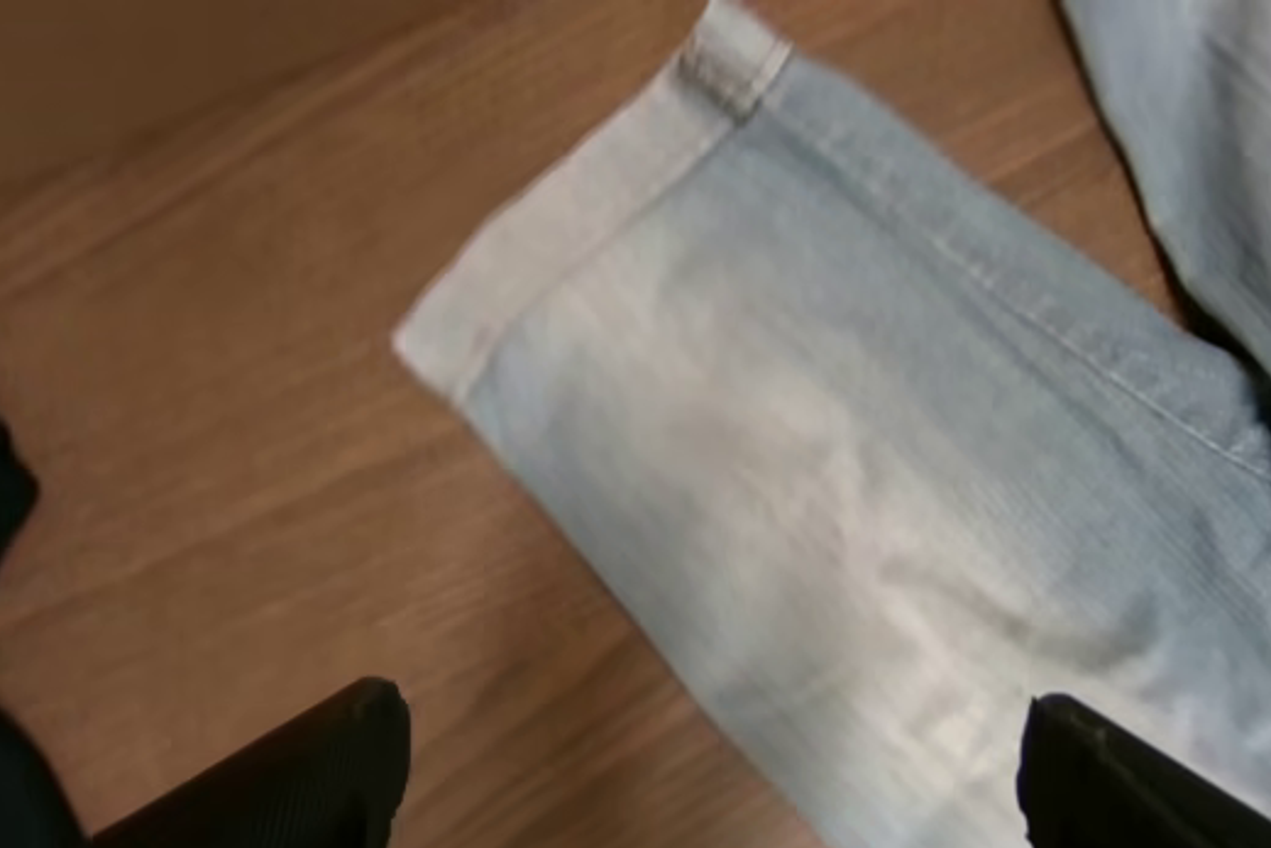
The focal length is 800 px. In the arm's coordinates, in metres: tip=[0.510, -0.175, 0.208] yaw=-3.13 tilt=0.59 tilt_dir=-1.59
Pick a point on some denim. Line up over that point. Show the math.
Denim: pixel (932, 497)
Where the gripper would land: (707, 605)
Offset right in the image ≈ 0.088 m
Offset up in the image ≈ 0.042 m
Image right, in the arm's axes = (cos(yaw), sin(yaw)) = (cos(-3.13), sin(-3.13)) = (-1.000, -0.012)
Image up, in the arm's axes = (-sin(yaw), cos(yaw)) = (0.012, -1.000)
Move = offset right × image right + offset up × image up = 0.088 × (-1.000, -0.012) + 0.042 × (0.012, -1.000) = (-0.087, -0.043) m
New position = tip + move = (0.510, -0.175) + (-0.087, -0.043) = (0.423, -0.218) m
Distance to move = √((-0.087)² + (-0.043)²) = 0.097 m
Lined up before the move (within 0.02 m)? 0.097 ≥ 0.02, so no
